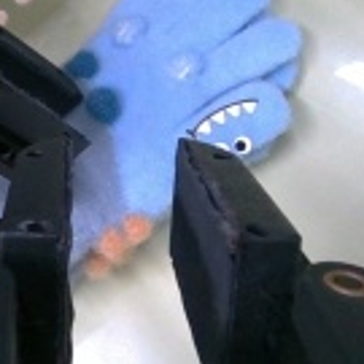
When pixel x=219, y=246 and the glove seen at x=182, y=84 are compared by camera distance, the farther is the glove seen at x=182, y=84.
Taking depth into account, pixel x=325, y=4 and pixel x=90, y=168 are 4.1 in apart.
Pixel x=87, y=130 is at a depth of 8.0 in.
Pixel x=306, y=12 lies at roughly 8.8 in from the camera.
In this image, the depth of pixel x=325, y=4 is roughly 8.8 in.
